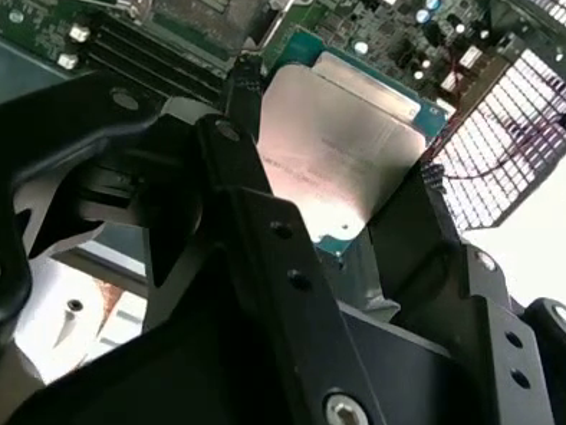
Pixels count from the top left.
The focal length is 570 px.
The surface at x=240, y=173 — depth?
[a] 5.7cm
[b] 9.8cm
[b]
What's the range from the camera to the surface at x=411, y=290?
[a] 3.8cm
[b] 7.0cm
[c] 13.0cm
[c]
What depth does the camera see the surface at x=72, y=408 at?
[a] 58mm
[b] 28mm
[a]
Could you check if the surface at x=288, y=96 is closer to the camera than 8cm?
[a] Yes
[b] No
[b]
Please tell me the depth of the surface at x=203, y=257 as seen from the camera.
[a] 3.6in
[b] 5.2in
[a]
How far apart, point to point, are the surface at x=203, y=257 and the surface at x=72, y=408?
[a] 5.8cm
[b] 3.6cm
[b]
